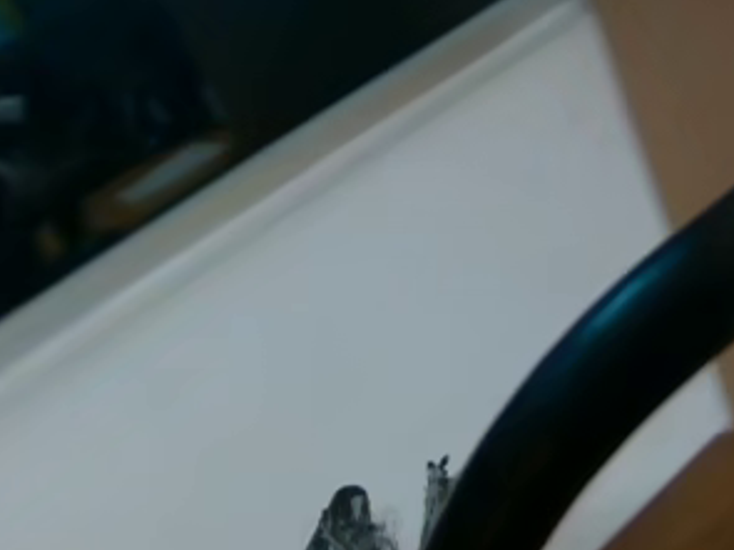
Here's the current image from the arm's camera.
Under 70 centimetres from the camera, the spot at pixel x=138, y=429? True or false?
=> True
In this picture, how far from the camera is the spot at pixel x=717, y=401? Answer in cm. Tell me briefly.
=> About 65 centimetres from the camera.
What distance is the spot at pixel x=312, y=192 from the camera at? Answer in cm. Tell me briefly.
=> Depth: 47 centimetres.
